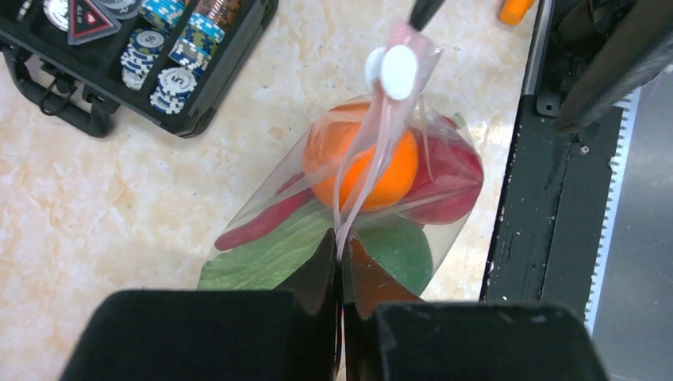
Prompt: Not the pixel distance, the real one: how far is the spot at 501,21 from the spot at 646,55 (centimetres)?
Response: 38.7

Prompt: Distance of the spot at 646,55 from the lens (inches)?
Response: 3.3

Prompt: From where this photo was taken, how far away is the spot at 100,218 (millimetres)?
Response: 420

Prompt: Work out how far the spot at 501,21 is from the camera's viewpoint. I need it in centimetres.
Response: 41.1

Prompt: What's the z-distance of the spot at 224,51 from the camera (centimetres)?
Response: 36.7

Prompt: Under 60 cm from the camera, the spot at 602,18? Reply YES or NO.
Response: YES.

